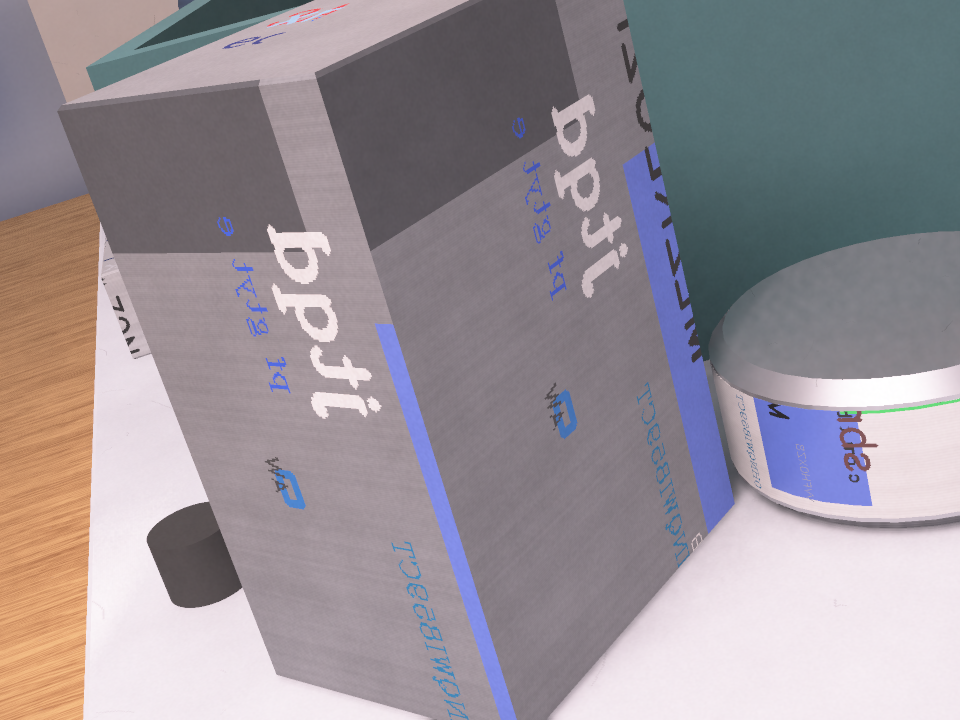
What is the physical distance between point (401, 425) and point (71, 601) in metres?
1.954

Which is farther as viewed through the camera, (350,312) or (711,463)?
(711,463)

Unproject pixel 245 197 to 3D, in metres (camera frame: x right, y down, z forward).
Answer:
(-0.039, -0.027, 0.227)

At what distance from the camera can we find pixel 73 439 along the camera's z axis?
2.674 meters

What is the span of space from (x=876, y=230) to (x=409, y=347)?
0.186m

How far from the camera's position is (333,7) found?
27.3 cm

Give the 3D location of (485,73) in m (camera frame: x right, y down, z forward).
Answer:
(0.001, -0.049, 0.235)

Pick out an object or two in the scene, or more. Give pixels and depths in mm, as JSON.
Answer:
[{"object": "cap", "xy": [193, 557], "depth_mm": 327}]

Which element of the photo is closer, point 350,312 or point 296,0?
point 350,312

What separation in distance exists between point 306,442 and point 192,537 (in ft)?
0.302

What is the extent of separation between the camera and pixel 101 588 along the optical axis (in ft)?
1.165

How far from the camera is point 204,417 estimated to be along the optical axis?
0.871 feet

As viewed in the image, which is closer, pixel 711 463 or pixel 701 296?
pixel 711 463

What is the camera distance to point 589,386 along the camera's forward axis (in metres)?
0.263

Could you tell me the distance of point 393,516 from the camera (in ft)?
0.800

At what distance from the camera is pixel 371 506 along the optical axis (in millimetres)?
246

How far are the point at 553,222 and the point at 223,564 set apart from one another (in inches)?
5.19

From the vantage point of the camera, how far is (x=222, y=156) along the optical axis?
0.226 m
